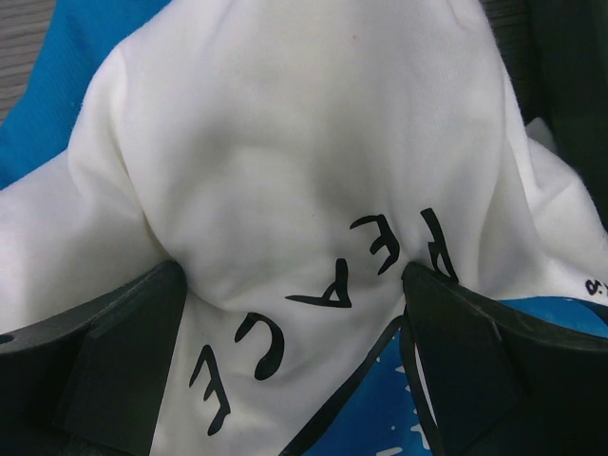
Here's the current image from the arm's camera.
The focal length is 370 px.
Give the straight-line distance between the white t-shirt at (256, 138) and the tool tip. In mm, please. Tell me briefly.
approx 58mm

